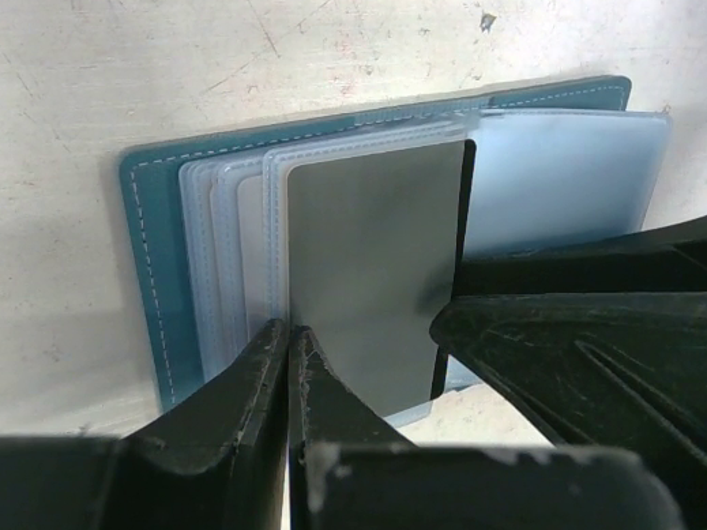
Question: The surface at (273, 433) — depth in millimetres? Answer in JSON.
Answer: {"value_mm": 99}

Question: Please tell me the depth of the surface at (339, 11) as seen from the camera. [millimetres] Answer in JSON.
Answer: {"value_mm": 136}

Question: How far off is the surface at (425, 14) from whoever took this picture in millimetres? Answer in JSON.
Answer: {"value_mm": 148}

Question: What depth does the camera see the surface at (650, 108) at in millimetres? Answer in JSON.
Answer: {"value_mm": 210}

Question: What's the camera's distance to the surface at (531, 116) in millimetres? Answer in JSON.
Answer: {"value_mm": 163}

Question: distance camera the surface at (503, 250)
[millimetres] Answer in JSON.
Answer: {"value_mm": 181}

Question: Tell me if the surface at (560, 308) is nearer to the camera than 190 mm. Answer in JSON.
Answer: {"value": true}

